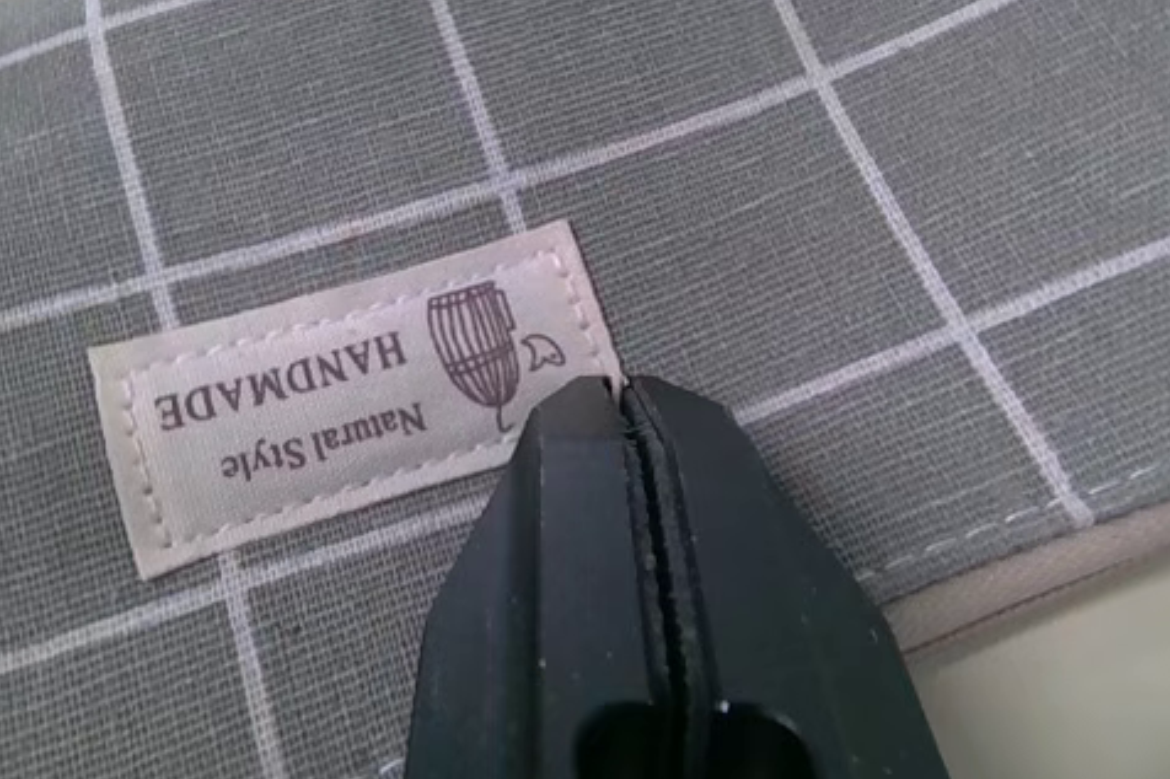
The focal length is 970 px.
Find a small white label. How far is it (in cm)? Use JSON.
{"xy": [350, 394], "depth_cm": 10.5}
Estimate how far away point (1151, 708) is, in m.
0.10
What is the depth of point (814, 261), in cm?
10.4
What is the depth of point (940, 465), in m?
0.10
